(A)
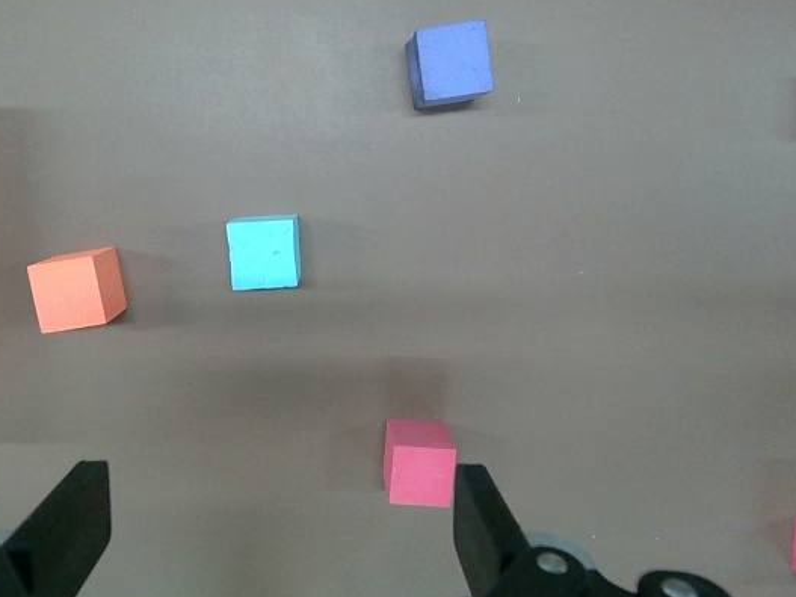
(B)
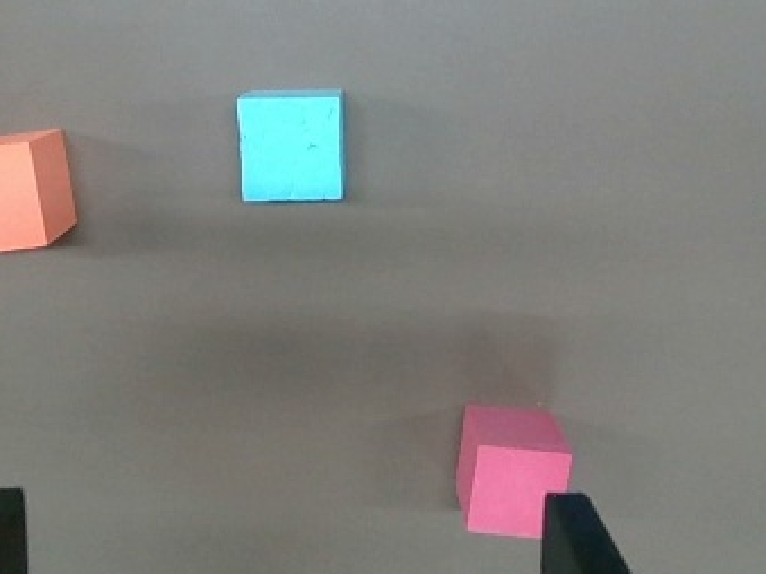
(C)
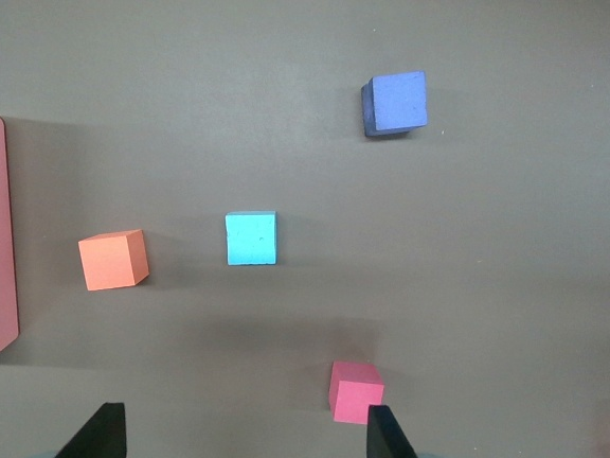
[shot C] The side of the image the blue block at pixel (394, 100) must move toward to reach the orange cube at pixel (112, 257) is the left.
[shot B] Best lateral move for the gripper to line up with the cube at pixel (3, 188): left.
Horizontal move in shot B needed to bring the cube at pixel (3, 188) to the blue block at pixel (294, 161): right.
